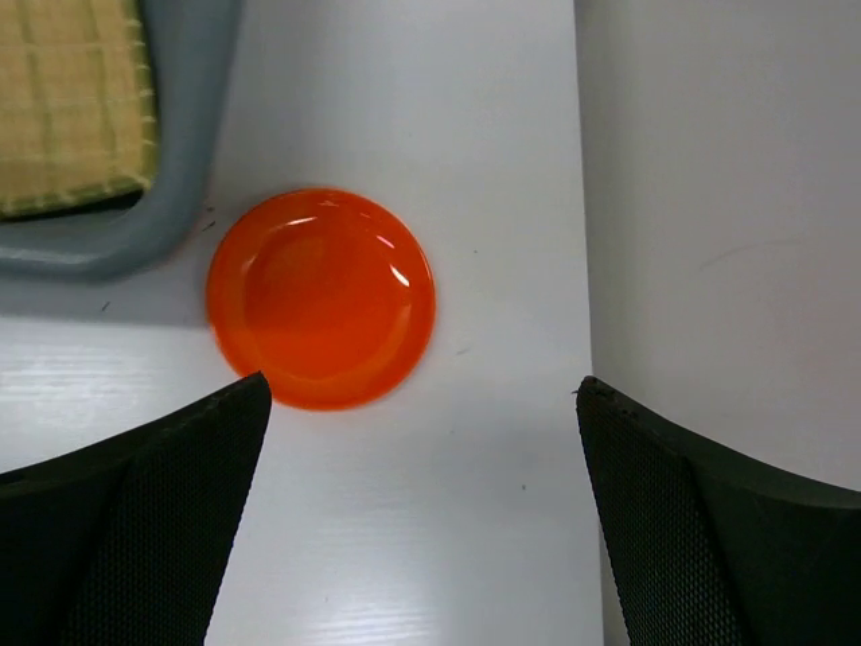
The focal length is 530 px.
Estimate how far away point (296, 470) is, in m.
0.347
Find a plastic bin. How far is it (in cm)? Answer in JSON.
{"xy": [190, 32], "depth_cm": 22.2}
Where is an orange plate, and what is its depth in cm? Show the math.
Position in the image: (320, 299)
Edge pixels: (228, 234), (417, 362)
Size in the image = √((417 − 228)² + (362 − 234)²) = 228 px
Actual size ≈ 15.2 cm
Distance = focal length × actual size ÷ size in the image = 530 × 15.2 ÷ 228 = 35.3 cm
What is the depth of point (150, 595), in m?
0.089
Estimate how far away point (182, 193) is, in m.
0.215
